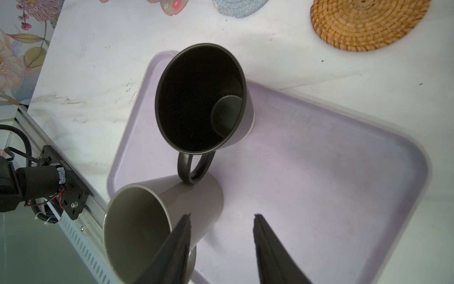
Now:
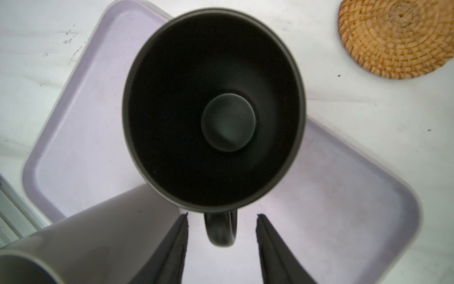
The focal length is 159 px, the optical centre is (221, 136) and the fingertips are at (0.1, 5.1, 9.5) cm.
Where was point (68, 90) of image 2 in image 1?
[130, 121]
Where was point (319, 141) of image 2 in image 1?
[316, 116]
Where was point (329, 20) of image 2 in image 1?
[305, 23]
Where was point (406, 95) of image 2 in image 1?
[388, 60]
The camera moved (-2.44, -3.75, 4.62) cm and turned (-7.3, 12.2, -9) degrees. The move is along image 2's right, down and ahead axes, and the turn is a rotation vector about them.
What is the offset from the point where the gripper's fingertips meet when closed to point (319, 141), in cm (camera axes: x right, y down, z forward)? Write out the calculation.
In image 1: (316, 116)
Lens distortion: small
Corrected for the turn = (316, 116) rotated by (7.3, -12.2, 9) degrees = (279, 110)
Disparity in x = 279 - 319 = -40 px
Pixels from centre = 279 - 221 = 58 px
Depth = (focal length * move right - pixels from centre * move ahead) / disparity = (159 * (-2.44) - 58 * 4.62) / (-40) = (-387.96 - 267.96) / (-40) = -655.92 / (-40) = 16.4 cm
Right of the camera = (x - centre x) * depth / focal length = (319 - 221) * 16.4 / 159 = 10.1 cm
Down from the camera = (y - centre y) * depth / focal length = (141 - 136) * 16.4 / 159 = 0.5 cm
From the fingertips = (right, down, depth) - fingertips = (10.1, 0.5, 16.4) - (0.1, 5.1, 9.5) = (10.0, -4.6, 6.9) cm
Between the fingers? no
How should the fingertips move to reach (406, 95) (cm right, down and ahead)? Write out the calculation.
In image 1: (388, 60)
Lens distortion: small
Corrected for the turn = (388, 60) rotated by (7.3, -12.2, 9) degrees = (345, 72)
Disparity in x = 345 - 406 = -61 px
Pixels from centre = 345 - 221 = 124 px
Depth = (focal length * move right - pixels from centre * move ahead) / disparity = (159 * (-2.44) - 124 * 4.62) / (-61) = (-387.96 - 572.88) / (-61) = -960.84 / (-61) = 15.8 cm
Right of the camera ~ 18.5 cm
Down from the camera ~ -3.7 cm
From the fingertips = (right, down, depth) - fingertips = (18.5, -3.7, 15.8) - (0.1, 5.1, 9.5) = (18.4, -8.8, 6.3) cm
Between the fingers? no
